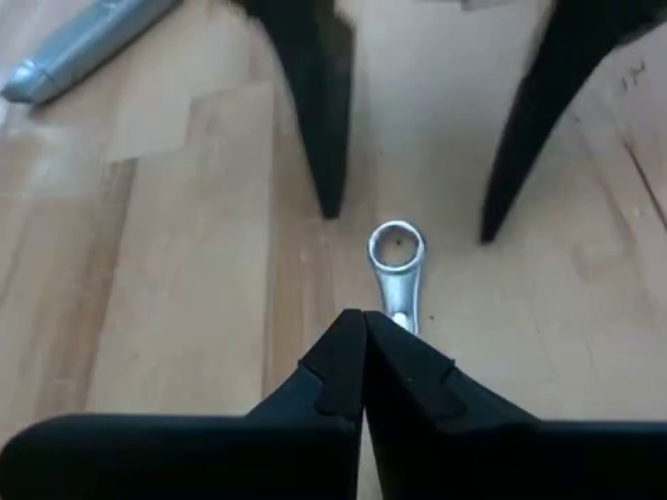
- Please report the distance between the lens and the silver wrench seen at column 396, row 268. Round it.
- 16 cm.
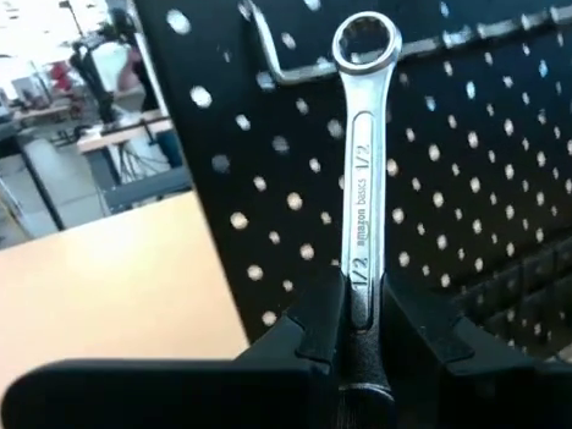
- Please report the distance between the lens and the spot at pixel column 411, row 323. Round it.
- 7 cm.
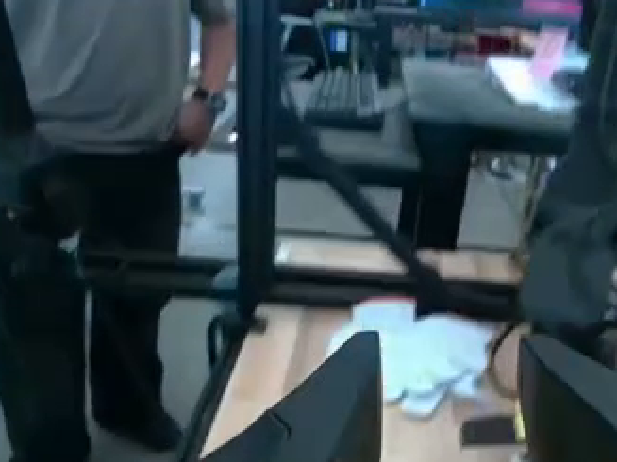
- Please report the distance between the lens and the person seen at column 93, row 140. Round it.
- 107 cm.
